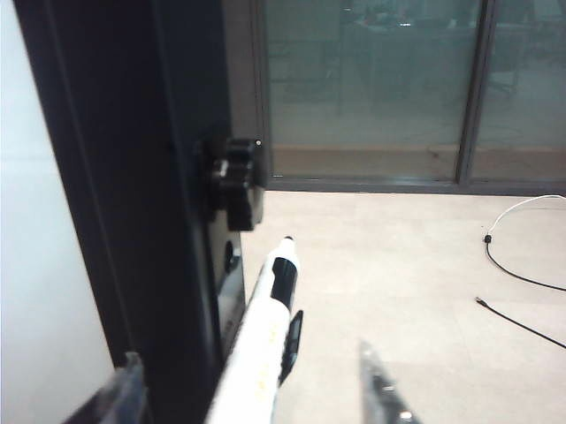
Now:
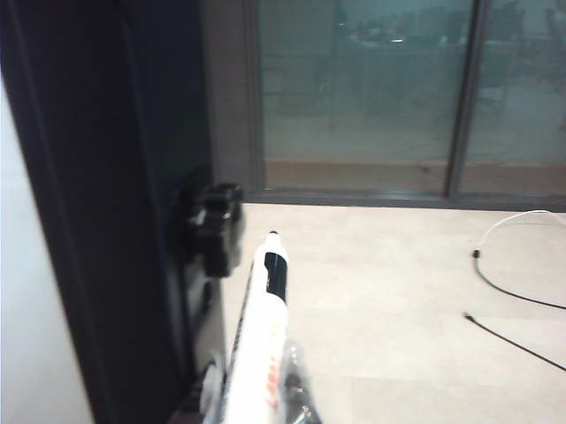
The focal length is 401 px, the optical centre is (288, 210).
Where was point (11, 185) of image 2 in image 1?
[24, 171]
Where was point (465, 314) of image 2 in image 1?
[477, 299]
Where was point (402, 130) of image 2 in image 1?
[412, 115]
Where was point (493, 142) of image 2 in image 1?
[504, 126]
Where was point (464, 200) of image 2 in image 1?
[475, 186]
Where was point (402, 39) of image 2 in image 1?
[410, 23]
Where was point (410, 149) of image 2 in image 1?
[420, 135]
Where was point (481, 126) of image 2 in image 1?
[492, 110]
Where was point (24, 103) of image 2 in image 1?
[47, 49]
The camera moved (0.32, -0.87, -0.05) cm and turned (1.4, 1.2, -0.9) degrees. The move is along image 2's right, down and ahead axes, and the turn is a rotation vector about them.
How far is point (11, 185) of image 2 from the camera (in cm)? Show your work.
Match in image 1: (24, 171)
Lens distortion: small
Without the rotation = (24, 171) rotated by (-1.4, -1.2, 0.9) degrees = (13, 176)
Disparity in y = 176 - 185 = -9 px, too small to triangulate
Depth ≈ 42.6 cm
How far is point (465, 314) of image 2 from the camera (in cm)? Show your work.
Match in image 1: (477, 299)
Lens distortion: small
Without the rotation = (477, 299) rotated by (-1.4, -1.2, 0.9) degrees = (466, 311)
Disparity in y = 311 - 314 = -3 px, too small to triangulate
Depth ≈ 139.8 cm
